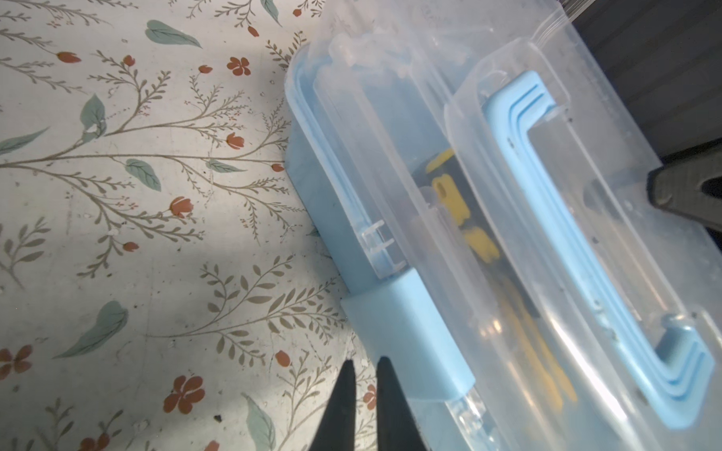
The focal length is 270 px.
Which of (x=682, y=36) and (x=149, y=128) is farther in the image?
(x=682, y=36)

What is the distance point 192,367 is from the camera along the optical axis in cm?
14.2

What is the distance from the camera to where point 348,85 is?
10.9 centimetres

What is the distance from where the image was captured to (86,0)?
17.3 centimetres

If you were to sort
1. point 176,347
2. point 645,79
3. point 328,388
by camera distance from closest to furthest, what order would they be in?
1. point 176,347
2. point 328,388
3. point 645,79

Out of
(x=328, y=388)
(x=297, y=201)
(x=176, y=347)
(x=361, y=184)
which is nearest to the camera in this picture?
(x=361, y=184)

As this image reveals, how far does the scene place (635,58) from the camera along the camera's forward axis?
0.485 metres

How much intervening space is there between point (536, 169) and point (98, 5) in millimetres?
270

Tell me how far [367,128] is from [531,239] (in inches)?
2.72

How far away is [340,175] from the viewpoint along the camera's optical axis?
0.121 meters

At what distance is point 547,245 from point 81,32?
27.0cm

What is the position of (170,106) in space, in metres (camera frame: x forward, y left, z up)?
(0.174, 0.123, 0.072)

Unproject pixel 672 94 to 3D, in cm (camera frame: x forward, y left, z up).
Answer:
(45.2, -54.3, 21.4)

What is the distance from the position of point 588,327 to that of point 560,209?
0.112 feet

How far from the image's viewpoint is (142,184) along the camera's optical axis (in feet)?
0.512

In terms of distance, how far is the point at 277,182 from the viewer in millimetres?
187

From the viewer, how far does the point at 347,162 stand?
0.119m

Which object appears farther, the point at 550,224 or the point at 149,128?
the point at 149,128

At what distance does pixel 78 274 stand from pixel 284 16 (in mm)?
228

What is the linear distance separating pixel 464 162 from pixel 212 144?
0.162m

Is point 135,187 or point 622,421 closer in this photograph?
point 622,421

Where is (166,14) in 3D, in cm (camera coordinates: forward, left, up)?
(19.1, 13.8, 14.0)

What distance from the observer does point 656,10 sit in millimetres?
454
